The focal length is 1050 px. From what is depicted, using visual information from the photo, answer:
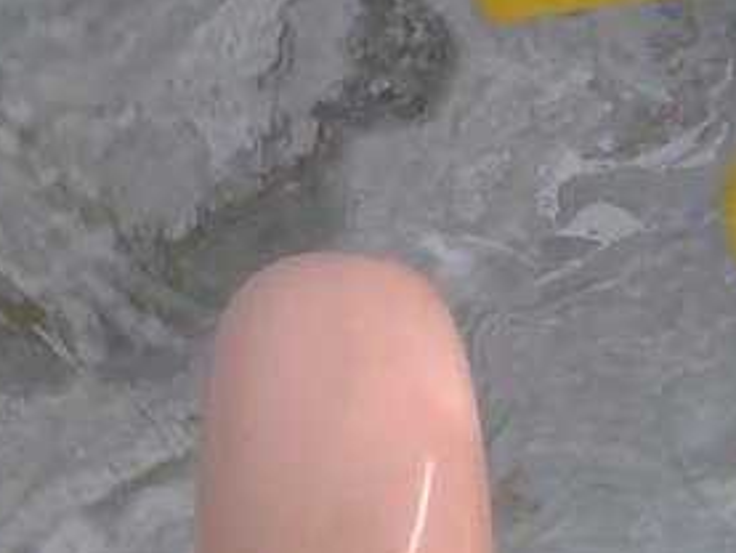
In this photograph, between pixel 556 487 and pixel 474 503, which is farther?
pixel 556 487

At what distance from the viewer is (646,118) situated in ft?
1.494

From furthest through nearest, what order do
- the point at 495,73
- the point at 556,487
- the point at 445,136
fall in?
the point at 495,73, the point at 445,136, the point at 556,487

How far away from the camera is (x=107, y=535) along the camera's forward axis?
27.4cm

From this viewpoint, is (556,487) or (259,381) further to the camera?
(556,487)

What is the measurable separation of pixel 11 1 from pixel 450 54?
7.25 inches

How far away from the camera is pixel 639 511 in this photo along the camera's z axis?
317 mm

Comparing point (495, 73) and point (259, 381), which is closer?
point (259, 381)

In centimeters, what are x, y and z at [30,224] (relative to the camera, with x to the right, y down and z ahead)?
(-11.2, -1.7, 34.0)

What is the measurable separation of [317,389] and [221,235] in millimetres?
292

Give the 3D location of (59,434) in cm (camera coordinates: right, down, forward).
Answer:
(-8.7, 4.5, 29.0)

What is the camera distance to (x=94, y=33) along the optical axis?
413 millimetres

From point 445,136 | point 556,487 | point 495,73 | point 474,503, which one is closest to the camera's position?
point 474,503

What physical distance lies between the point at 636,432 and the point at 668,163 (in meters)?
0.143

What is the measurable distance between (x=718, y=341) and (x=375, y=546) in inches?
13.15

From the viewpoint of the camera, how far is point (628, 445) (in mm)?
333

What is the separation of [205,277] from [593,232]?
0.492 feet

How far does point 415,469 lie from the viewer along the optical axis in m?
0.065

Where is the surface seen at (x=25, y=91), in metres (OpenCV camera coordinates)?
(-0.127, -0.068, 0.381)

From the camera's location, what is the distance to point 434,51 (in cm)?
45.4

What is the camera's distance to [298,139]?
39.7 cm

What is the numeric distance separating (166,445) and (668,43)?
32.5cm

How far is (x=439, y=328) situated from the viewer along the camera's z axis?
7.4 cm
